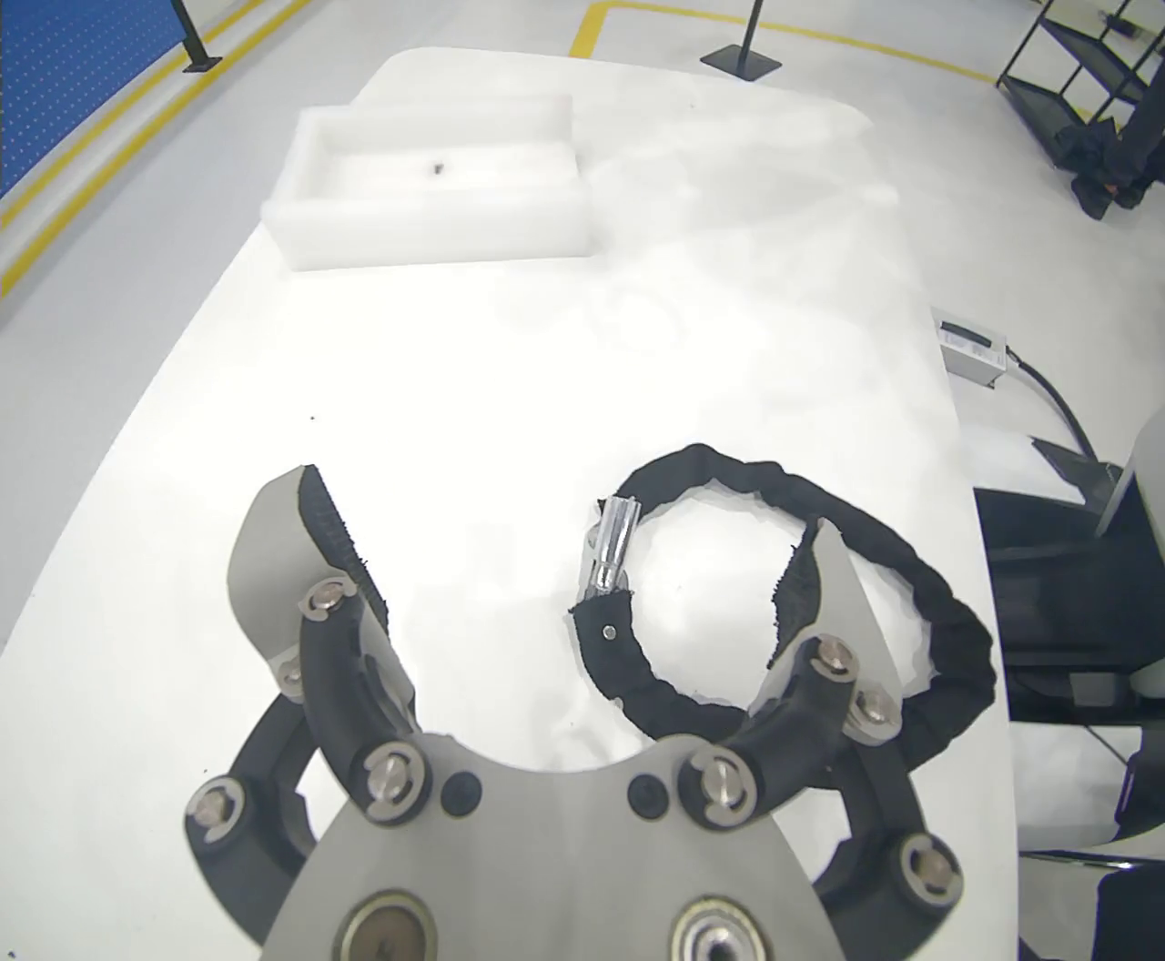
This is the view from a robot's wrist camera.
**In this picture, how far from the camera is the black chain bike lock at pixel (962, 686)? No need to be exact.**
~0.22 m

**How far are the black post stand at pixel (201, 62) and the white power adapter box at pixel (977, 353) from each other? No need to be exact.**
~3.29 m

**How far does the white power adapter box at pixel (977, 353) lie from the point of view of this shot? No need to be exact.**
~1.07 m

